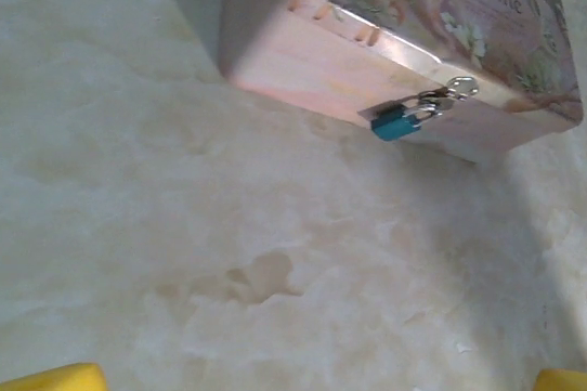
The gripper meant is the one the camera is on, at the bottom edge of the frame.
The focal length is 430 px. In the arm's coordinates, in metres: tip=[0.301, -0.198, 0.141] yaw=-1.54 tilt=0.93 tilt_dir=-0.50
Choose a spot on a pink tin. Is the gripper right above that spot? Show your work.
Pink tin: at (340, 44)
Spot straight below the gripper: (161, 376)
Offset right in the picture: about 0.049 m
Offset up in the picture: about 0.158 m
Picture right, in the arm's axes = (cos(yaw), sin(yaw)) = (cos(-1.54), sin(-1.54)) = (0.031, -1.000)
Picture up, in the arm's axes = (-sin(yaw), cos(yaw)) = (1.000, 0.031)
Move = offset right * picture right + offset up * picture up = 0.049 * (0.031, -1.000) + 0.158 * (1.000, 0.031) = (0.160, -0.044) m
Goal = tip + move = (0.301, -0.198) + (0.160, -0.044) = (0.461, -0.242) m
Length of the move = sqrt(0.160^2 + (-0.044)^2) = 0.166 m
Lined up (within 0.02 m)? 0.166 >= 0.02, so no
